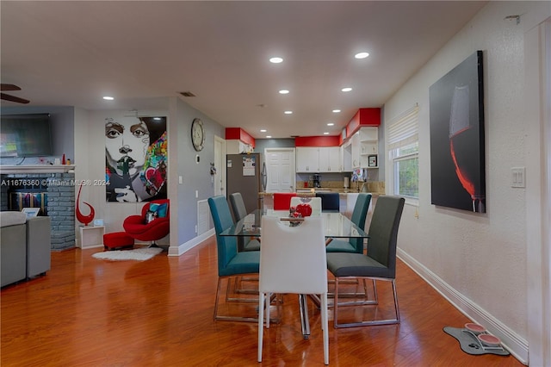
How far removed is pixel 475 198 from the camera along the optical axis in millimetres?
2363

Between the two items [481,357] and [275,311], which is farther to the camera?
[275,311]

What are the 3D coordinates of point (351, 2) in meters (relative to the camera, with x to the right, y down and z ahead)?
(0.56, -1.33, 2.21)

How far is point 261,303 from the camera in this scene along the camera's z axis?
1932mm

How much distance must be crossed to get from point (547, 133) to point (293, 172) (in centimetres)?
743

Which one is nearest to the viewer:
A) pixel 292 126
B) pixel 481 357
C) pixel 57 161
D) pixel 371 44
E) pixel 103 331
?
pixel 481 357

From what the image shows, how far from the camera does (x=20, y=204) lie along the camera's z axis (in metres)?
5.44

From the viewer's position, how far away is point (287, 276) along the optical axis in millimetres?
1958

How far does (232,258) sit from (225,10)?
6.58 feet

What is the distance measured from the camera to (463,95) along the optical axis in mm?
2521

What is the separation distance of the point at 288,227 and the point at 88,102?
481 cm

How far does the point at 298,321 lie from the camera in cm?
247

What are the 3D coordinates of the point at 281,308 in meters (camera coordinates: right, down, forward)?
(0.06, 1.13, 2.73)

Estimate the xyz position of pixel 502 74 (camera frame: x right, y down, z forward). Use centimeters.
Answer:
(158, -76, 211)

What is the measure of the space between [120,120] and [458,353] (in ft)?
19.6

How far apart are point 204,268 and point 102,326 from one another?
1.63 meters

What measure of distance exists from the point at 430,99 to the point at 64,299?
428 centimetres

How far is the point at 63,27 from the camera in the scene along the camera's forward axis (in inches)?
102

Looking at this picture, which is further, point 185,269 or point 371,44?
point 185,269

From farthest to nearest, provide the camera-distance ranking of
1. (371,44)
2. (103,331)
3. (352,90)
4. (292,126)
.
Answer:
(292,126) → (352,90) → (371,44) → (103,331)

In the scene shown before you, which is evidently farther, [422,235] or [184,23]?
[422,235]

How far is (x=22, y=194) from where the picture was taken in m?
5.43

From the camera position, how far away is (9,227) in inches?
131
